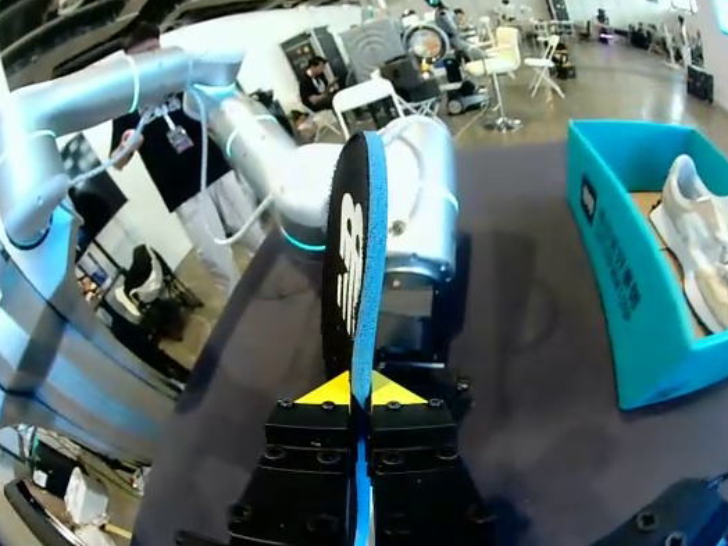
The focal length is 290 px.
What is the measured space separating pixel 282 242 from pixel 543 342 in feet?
1.775

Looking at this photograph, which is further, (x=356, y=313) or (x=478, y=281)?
(x=478, y=281)

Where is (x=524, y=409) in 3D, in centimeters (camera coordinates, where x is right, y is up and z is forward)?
(16.5, -14.1, 24.6)

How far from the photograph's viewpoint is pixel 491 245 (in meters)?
0.411

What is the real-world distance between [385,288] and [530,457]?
225mm

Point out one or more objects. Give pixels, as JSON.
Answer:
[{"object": "insole", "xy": [354, 236]}]

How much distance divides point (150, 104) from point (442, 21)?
3.056 m

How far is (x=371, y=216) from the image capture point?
0.091 metres

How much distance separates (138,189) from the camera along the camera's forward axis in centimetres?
219.7

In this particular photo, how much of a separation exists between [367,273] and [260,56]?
4722 mm

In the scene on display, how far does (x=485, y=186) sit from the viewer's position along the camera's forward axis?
20.04 inches

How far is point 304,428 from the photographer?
0.075 m

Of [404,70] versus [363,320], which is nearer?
[363,320]

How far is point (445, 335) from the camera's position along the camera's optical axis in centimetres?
34.3

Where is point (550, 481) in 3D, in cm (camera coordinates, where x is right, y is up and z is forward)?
(17.7, -20.0, 18.2)

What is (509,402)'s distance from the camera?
0.257 meters

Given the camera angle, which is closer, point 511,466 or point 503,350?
point 511,466

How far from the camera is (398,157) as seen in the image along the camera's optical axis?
0.940ft
